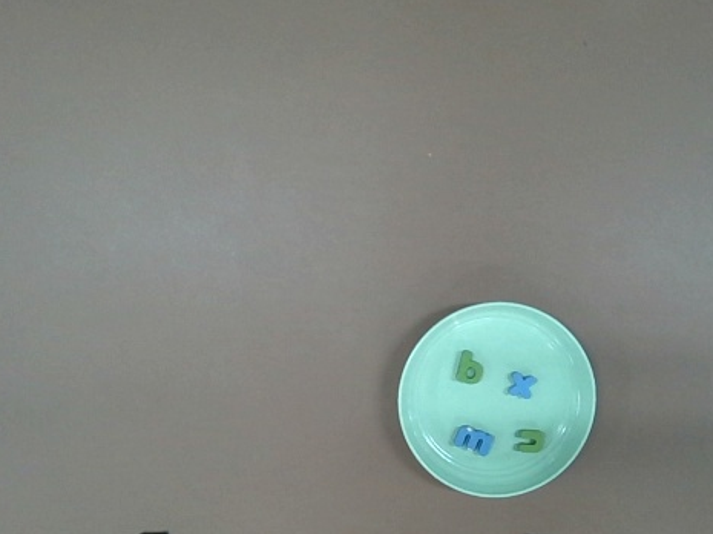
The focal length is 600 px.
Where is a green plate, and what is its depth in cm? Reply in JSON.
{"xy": [496, 387], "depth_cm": 61.9}
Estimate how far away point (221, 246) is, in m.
0.61
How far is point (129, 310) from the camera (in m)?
0.61
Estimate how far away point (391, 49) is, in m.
0.59
